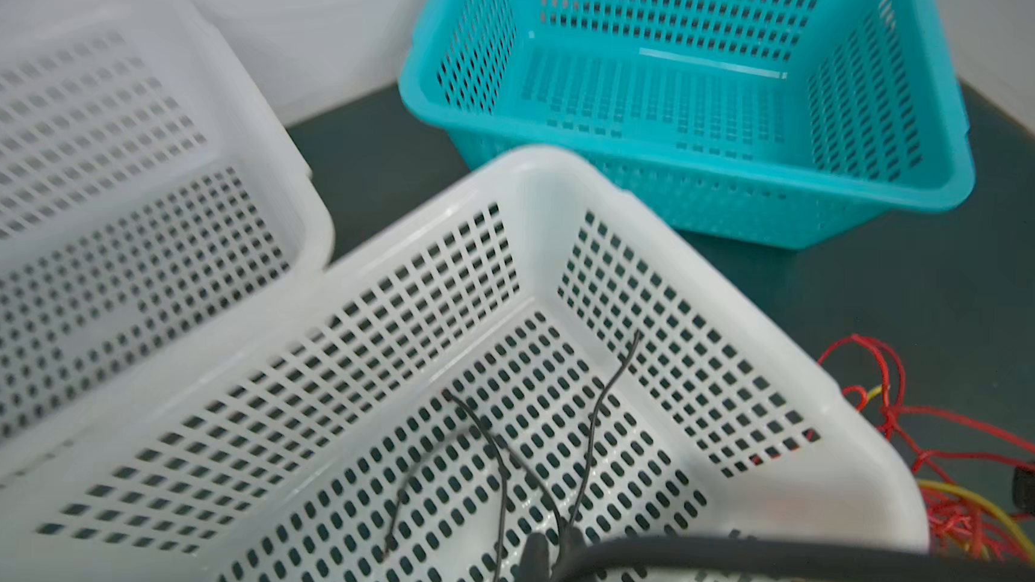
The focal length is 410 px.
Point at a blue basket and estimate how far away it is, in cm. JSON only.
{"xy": [765, 104], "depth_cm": 39.5}
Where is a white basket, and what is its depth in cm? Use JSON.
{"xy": [248, 470], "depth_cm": 22.4}
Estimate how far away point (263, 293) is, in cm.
19.8
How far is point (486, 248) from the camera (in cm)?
25.0
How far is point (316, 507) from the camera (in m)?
0.253
